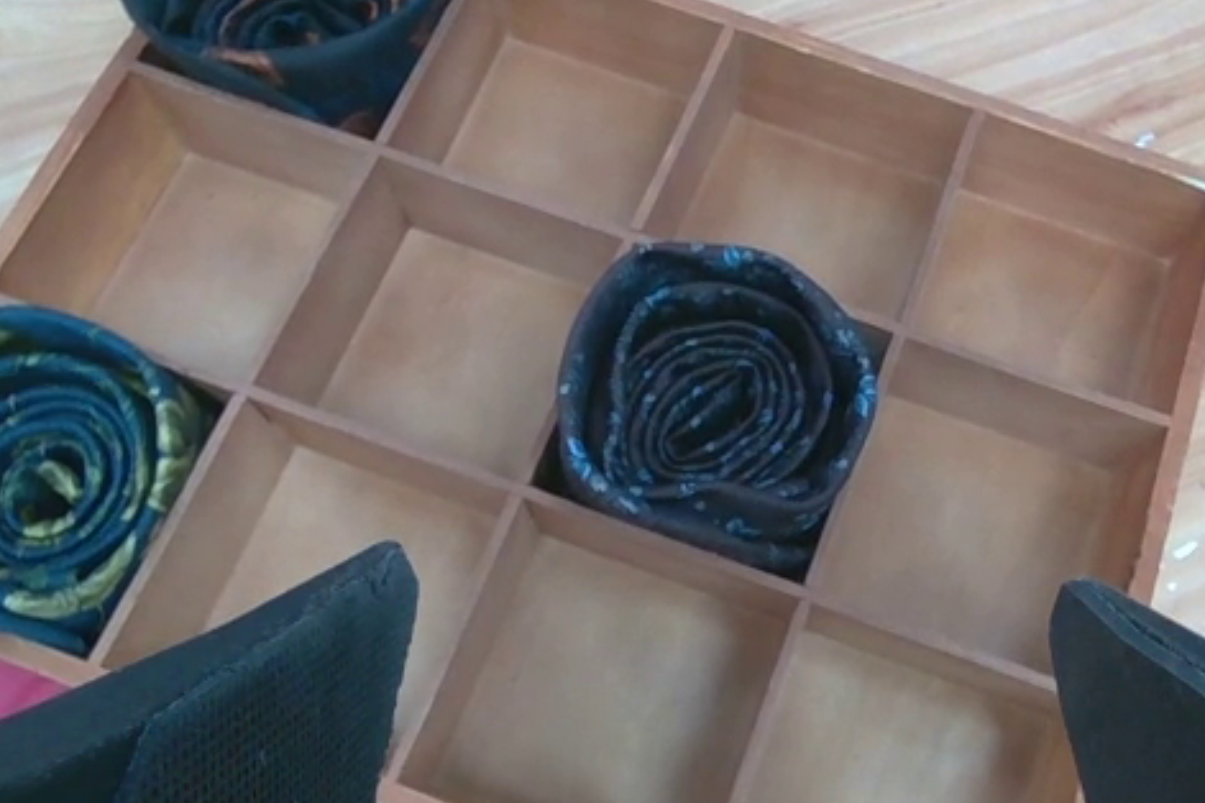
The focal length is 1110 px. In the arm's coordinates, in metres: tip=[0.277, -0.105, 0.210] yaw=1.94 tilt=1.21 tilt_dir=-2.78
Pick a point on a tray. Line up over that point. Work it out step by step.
Tray: at (758, 748)
Going straight down, the gripper lands at: (720, 725)
Error right in the picture ≈ 0.010 m
Error up in the picture ≈ -0.008 m
Picture right, in the arm's axes = (cos(yaw), sin(yaw)) = (cos(1.94), sin(1.94)) = (-0.361, 0.933)
Picture up, in the arm's axes = (-sin(yaw), cos(yaw)) = (-0.933, -0.361)
Move = error right × picture right + error up × picture up = 0.010 × (-0.361, 0.933) + (-0.008) × (-0.933, -0.361) = (0.004, 0.012) m
Target = tip + move = (0.277, -0.105) + (0.004, 0.012) = (0.281, -0.093) m
Length of the move = √(0.004² + 0.012²) = 0.013 m
Lined up before moving (within 0.02 m)? 0.013 < 0.02, so yes
